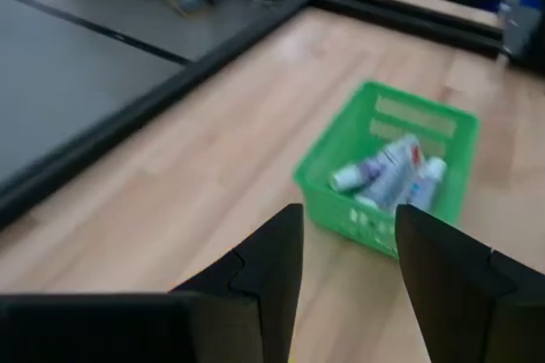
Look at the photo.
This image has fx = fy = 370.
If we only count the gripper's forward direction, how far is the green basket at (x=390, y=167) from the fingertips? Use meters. 0.200m.
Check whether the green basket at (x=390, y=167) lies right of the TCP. Yep.
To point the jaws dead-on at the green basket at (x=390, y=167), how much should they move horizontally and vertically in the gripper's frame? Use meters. Right by 0.051m, down by 0.060m.
